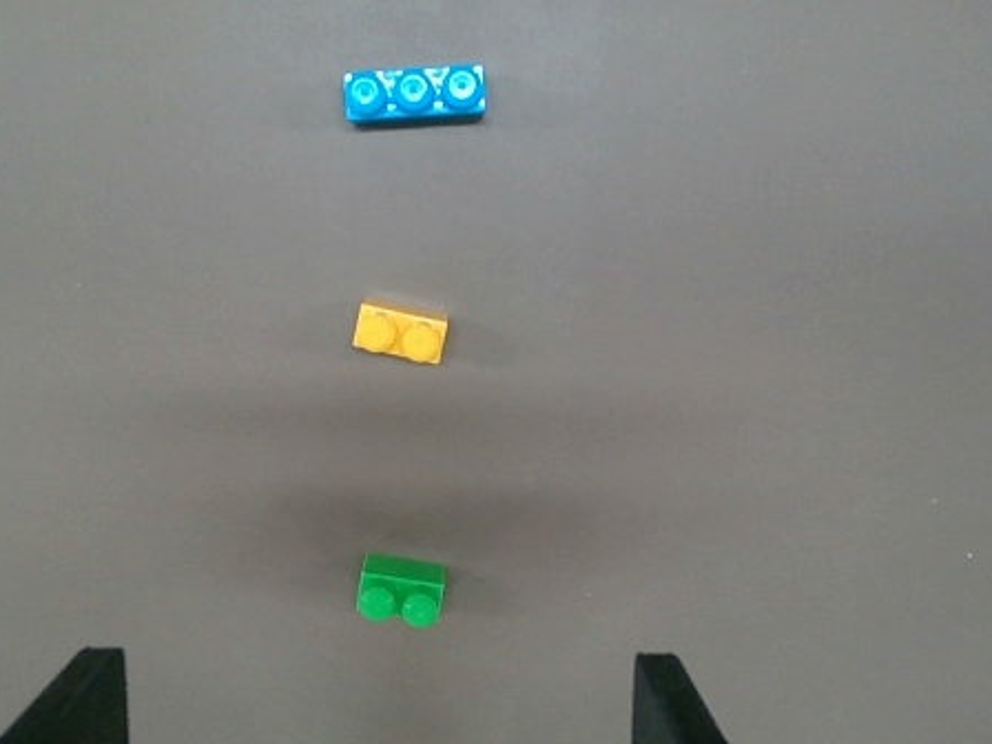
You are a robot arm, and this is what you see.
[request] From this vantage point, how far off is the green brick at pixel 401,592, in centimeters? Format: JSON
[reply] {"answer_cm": 63.3}
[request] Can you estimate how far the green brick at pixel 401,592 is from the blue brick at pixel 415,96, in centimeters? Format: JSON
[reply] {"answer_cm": 35.3}
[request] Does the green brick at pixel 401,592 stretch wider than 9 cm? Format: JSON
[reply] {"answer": false}
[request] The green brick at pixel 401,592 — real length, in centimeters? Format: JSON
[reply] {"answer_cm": 6.2}
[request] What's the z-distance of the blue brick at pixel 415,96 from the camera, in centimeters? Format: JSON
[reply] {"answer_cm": 56.7}
